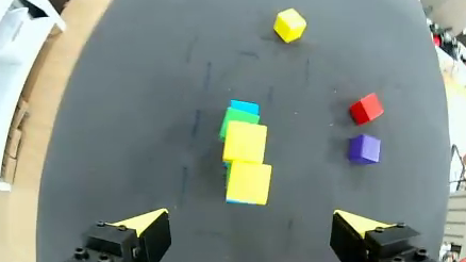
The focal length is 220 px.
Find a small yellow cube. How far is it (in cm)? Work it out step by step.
Location: (250, 179)
Edge pixels: (227, 181), (270, 185)
Span in pixels = √((270 - 227)² + (185 - 181)²) = 43 px
True span ≈ 3.3 cm
Distance from the camera = focal length × true span / span in pixels = 220 × 3.3 / 43 = 16.9 cm
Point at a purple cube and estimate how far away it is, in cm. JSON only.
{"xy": [365, 147], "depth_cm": 25.1}
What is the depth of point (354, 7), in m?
0.35
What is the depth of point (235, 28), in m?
0.30
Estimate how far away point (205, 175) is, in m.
0.25
